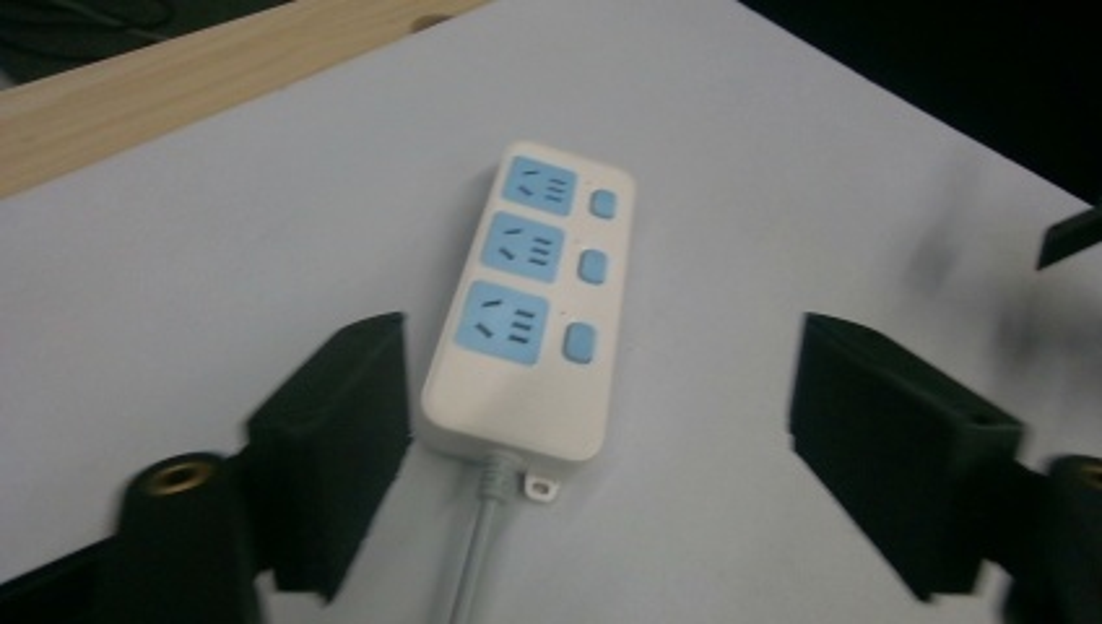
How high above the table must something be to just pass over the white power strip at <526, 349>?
3.1 cm.
